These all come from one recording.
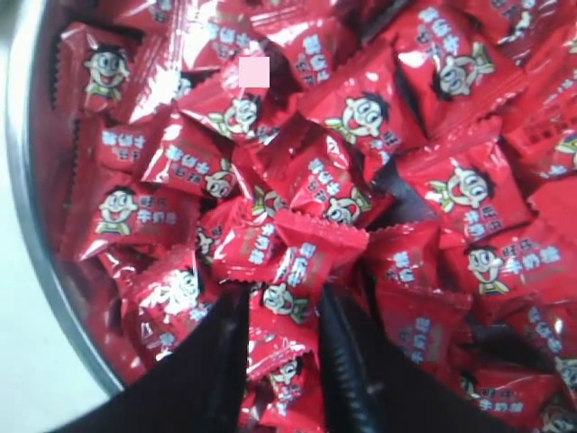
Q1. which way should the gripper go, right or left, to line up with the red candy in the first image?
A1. Right.

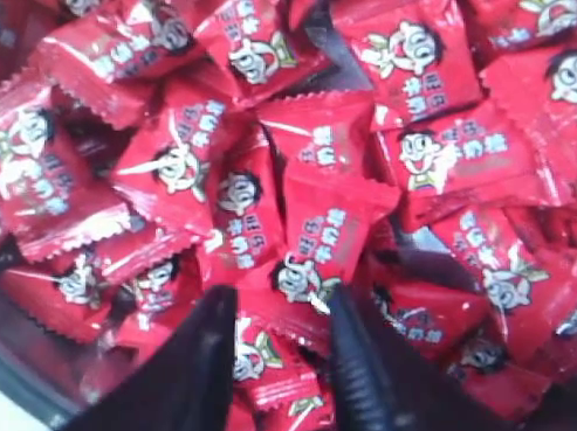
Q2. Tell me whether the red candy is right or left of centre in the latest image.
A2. Right.

